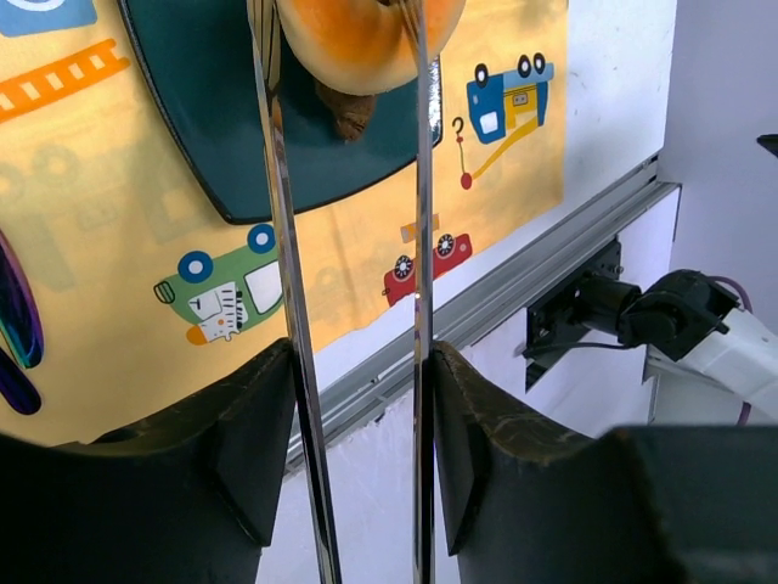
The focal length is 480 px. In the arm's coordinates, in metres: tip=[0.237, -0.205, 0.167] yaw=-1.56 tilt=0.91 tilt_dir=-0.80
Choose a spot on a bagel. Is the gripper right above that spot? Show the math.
Bagel: at (353, 43)
Spot straight below the gripper: (179, 265)
Gap right in the image ≈ 0.046 m
Gap up in the image ≈ 0.102 m
Image right, in the arm's axes = (cos(yaw), sin(yaw)) = (cos(-1.56), sin(-1.56)) = (0.011, -1.000)
Image up, in the arm's axes = (-sin(yaw), cos(yaw)) = (1.000, 0.011)
Move = gap right · image right + gap up · image up = 0.046 · (0.011, -1.000) + 0.102 · (1.000, 0.011) = (0.103, -0.045) m
Goal = tip + move = (0.237, -0.205) + (0.103, -0.045) = (0.340, -0.250) m
Distance to move = √(0.103² + (-0.045)²) = 0.112 m
Lined up (within 0.02 m)? 0.112 ≥ 0.02, so no
